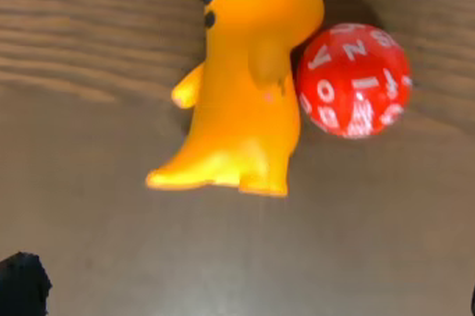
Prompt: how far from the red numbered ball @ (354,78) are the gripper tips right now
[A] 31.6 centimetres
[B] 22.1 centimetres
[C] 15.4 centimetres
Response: C

